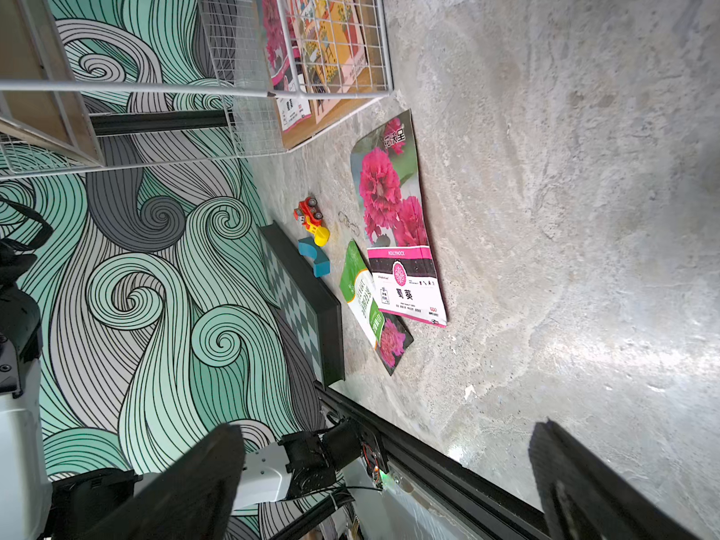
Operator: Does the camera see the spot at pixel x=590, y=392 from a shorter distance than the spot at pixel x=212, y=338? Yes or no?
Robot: yes
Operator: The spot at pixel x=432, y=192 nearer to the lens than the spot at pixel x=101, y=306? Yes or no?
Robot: yes
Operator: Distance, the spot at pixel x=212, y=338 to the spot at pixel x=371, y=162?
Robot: 67.0 centimeters
